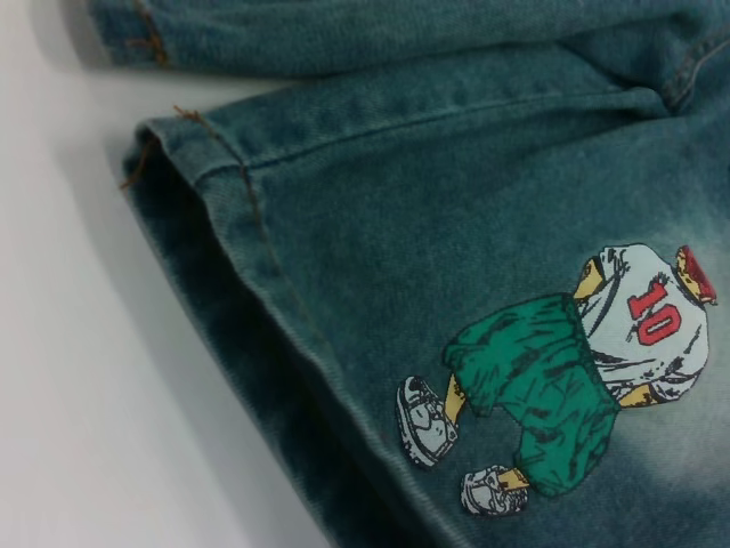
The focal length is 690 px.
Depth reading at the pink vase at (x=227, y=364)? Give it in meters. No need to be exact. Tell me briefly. No pink vase in view, so I can't say.
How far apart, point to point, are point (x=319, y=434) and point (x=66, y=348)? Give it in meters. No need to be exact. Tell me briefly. Somewhere around 0.07 metres.
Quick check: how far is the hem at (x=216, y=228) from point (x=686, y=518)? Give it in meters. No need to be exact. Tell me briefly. Around 0.19 metres, point to point.
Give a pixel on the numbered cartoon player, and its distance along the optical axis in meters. (x=570, y=364), 0.24 metres
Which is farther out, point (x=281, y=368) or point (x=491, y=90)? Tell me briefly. The farther one is point (x=491, y=90).
